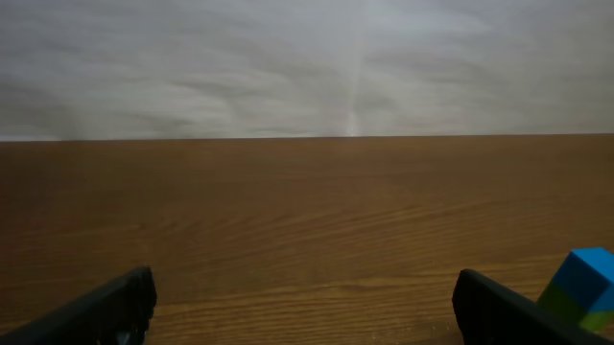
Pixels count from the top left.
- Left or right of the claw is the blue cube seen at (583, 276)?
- Right
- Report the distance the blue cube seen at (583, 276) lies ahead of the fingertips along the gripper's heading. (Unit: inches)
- 3.0 inches
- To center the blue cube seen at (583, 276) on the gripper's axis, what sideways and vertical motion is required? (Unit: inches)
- Right: 6.4 inches; down: 2.4 inches
